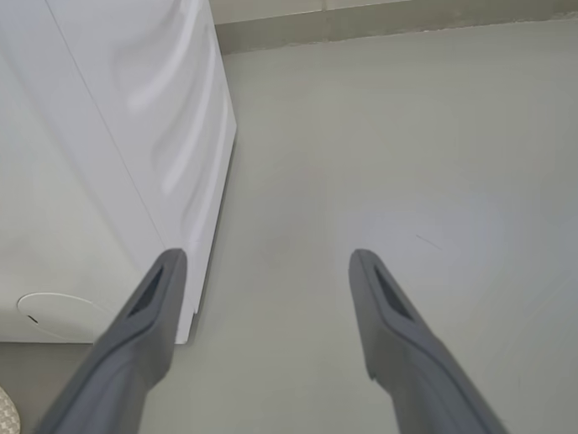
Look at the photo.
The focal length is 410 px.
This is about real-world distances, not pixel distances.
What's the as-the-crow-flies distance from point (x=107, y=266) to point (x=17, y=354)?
~26.0 cm.
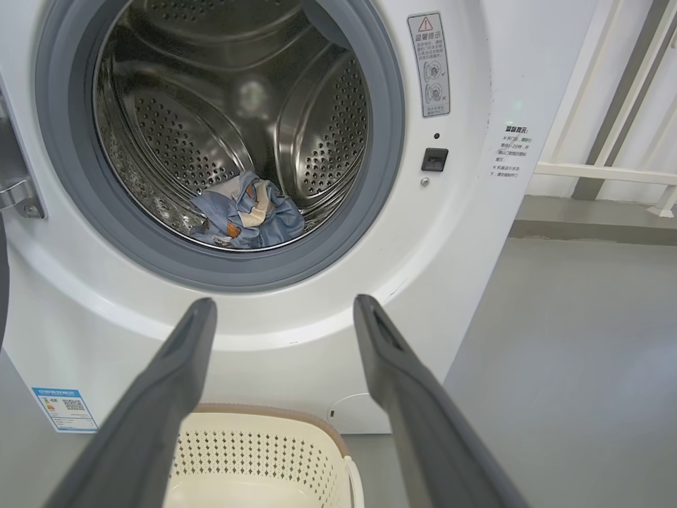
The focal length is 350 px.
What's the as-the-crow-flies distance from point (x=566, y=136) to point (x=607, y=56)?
~27.3 cm.
